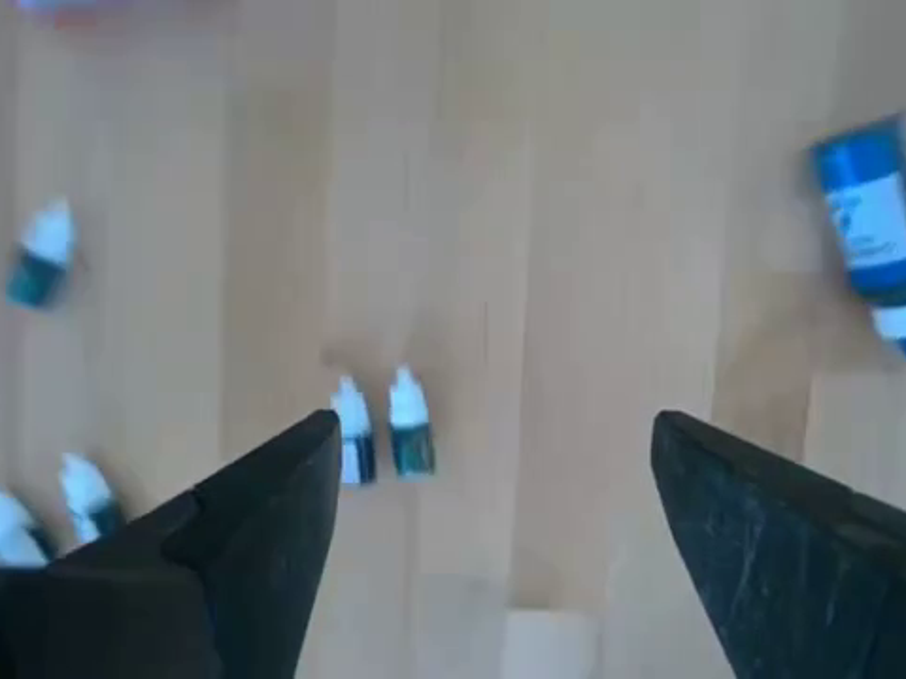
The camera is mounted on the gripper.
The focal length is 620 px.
Relative to the small white-capped bottle located at 359,470, does the gripper go away from or toward it when sliding slightly right in the camera's view?
(A) away from
(B) toward
Answer: A
To make space for a caption beside the blue-labelled bottle located at 863,161, away from the small white-capped bottle located at 359,470, should the image be padded on the right or left edge?
(A) right
(B) left
Answer: A
